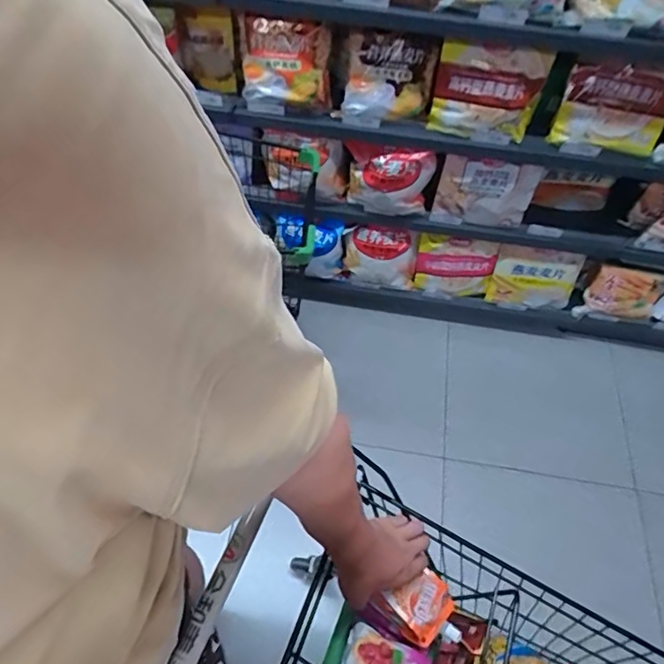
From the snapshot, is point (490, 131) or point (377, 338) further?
point (377, 338)

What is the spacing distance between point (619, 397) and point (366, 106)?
1.313 m

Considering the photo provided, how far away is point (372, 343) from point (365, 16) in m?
1.166

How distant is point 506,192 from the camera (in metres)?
1.535

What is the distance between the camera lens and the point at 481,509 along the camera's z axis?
5.568 ft

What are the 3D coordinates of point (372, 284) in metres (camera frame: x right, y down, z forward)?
(0.152, -0.179, 1.930)

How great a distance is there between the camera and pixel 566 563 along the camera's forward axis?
5.177 ft

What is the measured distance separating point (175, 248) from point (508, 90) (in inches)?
52.61

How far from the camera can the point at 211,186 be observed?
0.712 ft

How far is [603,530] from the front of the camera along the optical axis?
157.1cm

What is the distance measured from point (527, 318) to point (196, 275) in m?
1.861

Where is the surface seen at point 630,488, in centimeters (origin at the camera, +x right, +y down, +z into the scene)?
(95.7, 50.2, 165.1)

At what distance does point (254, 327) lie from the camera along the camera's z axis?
0.272 metres

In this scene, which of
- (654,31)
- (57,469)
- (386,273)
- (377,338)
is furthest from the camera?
(377,338)

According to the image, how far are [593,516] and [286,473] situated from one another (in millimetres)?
1578

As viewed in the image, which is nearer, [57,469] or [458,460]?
[57,469]

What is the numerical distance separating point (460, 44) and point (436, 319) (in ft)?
3.239

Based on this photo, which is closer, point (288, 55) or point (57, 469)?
point (57, 469)

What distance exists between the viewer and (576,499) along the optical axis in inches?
65.01

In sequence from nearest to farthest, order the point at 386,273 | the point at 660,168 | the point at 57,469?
the point at 57,469, the point at 660,168, the point at 386,273

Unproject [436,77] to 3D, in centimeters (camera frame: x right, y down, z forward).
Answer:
(27.5, -66.8, 134.7)

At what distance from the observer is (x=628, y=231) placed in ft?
5.581

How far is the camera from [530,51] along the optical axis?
47.73 inches
